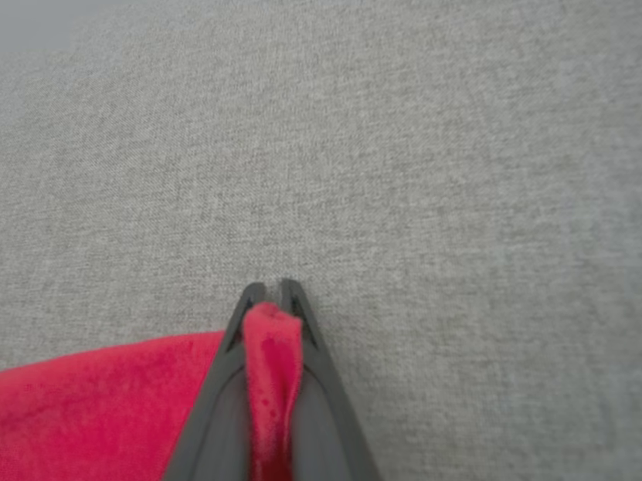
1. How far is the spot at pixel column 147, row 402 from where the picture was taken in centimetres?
Depth: 8.8 centimetres.
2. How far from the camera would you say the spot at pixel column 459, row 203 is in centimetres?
Depth: 10.1 centimetres.
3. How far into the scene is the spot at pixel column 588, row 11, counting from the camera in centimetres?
Close to 12.3 centimetres.
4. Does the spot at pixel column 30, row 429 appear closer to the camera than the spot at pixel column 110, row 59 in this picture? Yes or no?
yes
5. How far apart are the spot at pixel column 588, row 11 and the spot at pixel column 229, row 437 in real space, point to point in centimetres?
It's about 15.0 centimetres.
